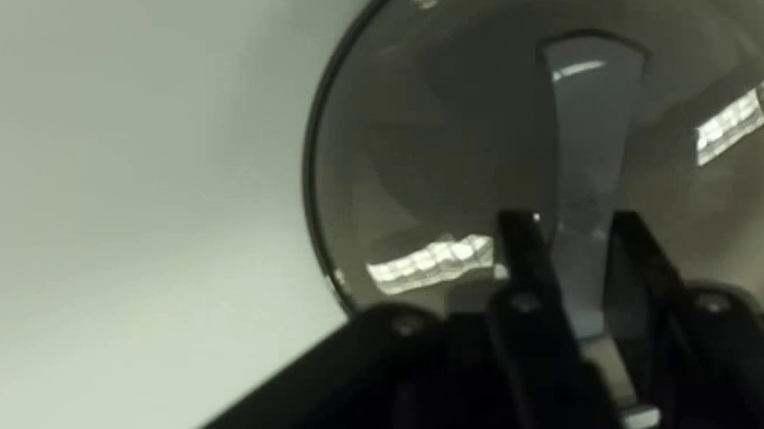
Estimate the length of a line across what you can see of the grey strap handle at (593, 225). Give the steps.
Actual span ≈ 6.3 cm
Edges: (593, 34), (593, 339)
Apparent span = 339 - 34 = 305 px
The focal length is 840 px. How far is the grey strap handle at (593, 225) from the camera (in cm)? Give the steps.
Depth = focal length × actual span / apparent span = 840 × 6.3 / 305 = 17.4 cm
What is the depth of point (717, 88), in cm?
17.4
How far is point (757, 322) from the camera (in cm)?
12.3
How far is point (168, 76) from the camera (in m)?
0.194
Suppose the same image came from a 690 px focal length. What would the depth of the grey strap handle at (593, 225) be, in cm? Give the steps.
Depth = focal length × actual span / apparent span = 690 × 6.3 / 305 = 14.3 cm
